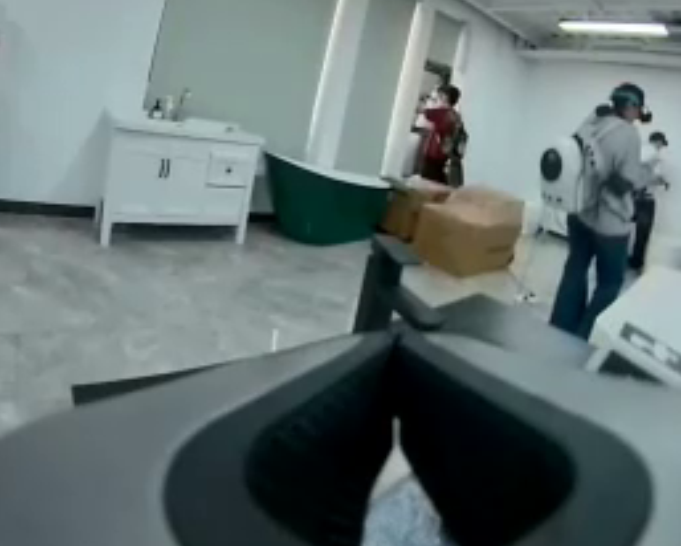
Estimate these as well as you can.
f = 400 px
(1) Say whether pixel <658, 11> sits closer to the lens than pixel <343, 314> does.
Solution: Nope
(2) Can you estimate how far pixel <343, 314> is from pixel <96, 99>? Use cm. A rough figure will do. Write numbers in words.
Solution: Two hundred twenty centimetres
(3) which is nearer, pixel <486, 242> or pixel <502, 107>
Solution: Pixel <486, 242>
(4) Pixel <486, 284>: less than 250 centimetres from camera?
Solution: Nope
